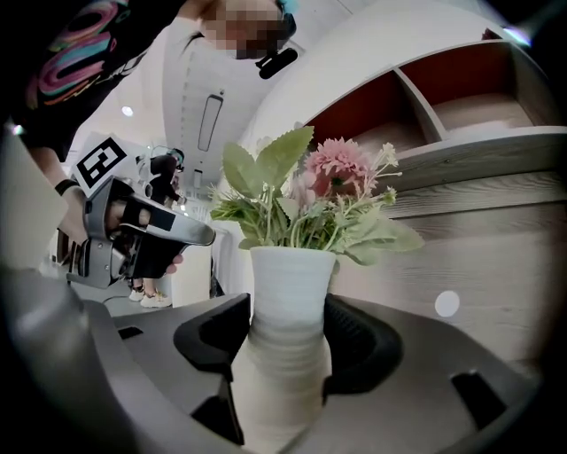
camera to the white flower vase at [290, 285] distance pls
Answer: 0.073 m
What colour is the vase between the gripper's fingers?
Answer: The vase is white.
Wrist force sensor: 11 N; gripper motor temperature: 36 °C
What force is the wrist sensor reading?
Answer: 11 N
Find the distance between pixel [263, 233] and the camera.
Answer: 0.098 m
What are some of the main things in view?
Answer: Vase of flowers, shelves, people, gripper devices
distance from pixel [260, 252] to the white flower vase at [290, 285]?
Answer: 0.026 m
does pixel [300, 335] sit further than 0.03 m away from the lens
(Y/N)
Answer: Y
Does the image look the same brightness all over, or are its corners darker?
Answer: The corners are darker
